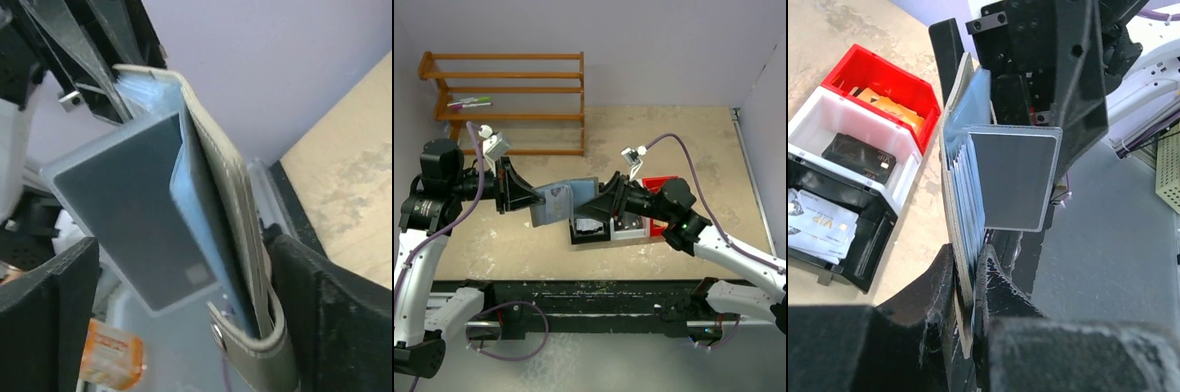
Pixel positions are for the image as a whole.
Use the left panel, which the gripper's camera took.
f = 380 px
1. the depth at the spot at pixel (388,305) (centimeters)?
around 7.7 cm
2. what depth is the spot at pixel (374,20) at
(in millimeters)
around 603 mm
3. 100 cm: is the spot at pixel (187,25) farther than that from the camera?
no
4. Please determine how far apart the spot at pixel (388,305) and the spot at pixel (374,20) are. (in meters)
around 0.656 m
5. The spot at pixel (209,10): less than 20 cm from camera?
no
